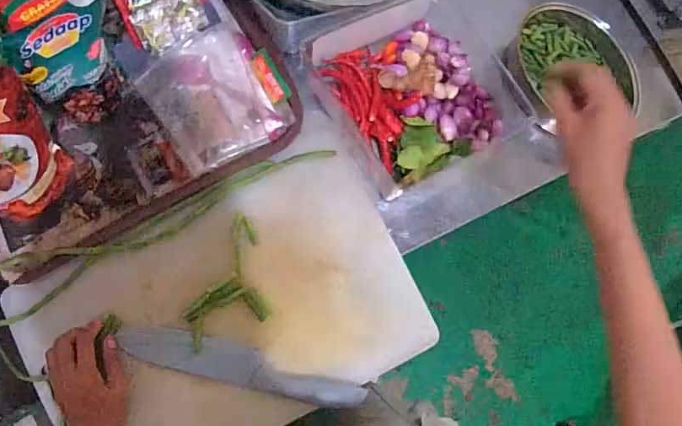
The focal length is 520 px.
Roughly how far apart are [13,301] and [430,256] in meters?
1.116

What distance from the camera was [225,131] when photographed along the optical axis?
58.0cm

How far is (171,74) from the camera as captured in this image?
1.920ft

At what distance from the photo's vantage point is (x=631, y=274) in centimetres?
37.9

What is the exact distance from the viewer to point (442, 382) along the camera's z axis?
4.498 ft

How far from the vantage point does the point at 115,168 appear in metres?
0.570

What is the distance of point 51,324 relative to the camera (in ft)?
1.683

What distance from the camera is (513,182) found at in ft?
2.169

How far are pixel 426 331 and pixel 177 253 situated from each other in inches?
11.45

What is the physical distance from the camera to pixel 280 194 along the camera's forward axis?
0.587 metres

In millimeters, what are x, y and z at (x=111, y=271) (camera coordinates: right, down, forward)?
(-257, 58, 540)

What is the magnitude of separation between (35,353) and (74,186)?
0.200 m

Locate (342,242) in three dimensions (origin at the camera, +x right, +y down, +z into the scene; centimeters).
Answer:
(0.2, 3.3, 58.2)

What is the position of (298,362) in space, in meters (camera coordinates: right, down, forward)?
(-0.044, 0.158, 0.533)

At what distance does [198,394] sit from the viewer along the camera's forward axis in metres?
0.508
